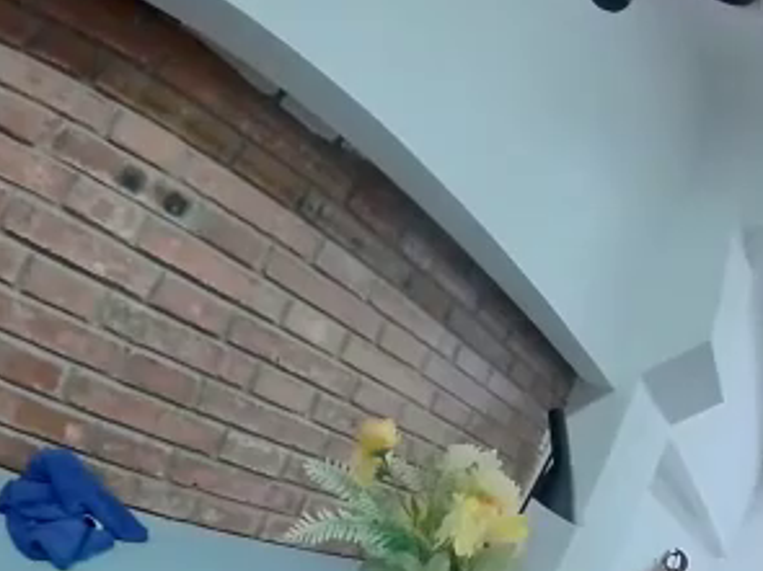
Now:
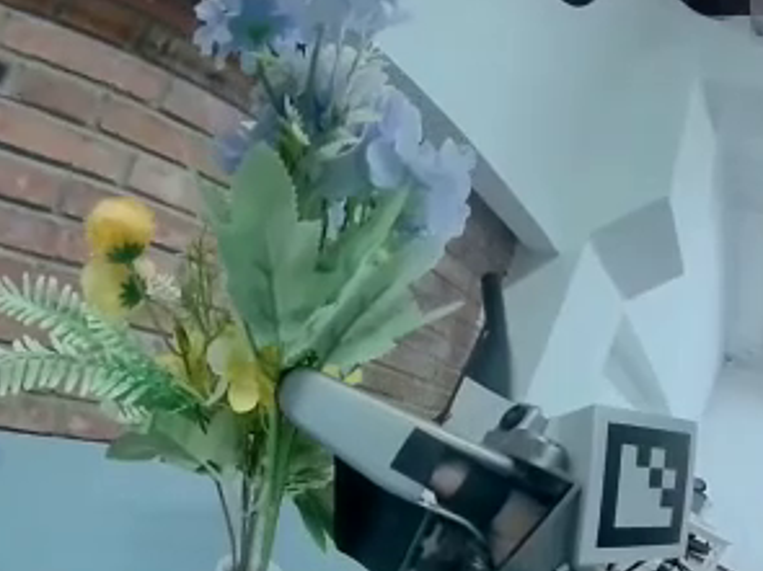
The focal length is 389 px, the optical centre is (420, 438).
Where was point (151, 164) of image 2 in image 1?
[303, 309]
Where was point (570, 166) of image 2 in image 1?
[625, 314]
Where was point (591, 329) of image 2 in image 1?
[639, 454]
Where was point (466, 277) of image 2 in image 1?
[534, 409]
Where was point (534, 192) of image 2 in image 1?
[596, 340]
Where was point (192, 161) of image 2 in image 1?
[336, 312]
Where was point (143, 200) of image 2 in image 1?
[294, 340]
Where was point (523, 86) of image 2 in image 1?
[592, 252]
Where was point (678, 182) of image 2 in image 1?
[719, 325]
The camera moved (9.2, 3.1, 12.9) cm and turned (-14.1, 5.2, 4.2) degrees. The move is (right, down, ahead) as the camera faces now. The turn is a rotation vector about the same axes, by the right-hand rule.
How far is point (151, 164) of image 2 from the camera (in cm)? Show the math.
Match in image 1: (303, 309)
Lens distortion: too large to triangulate
Depth ≈ 39.4 cm
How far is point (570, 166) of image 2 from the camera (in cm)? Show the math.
Match in image 1: (625, 314)
Lens distortion: too large to triangulate
Depth ≈ 79.7 cm
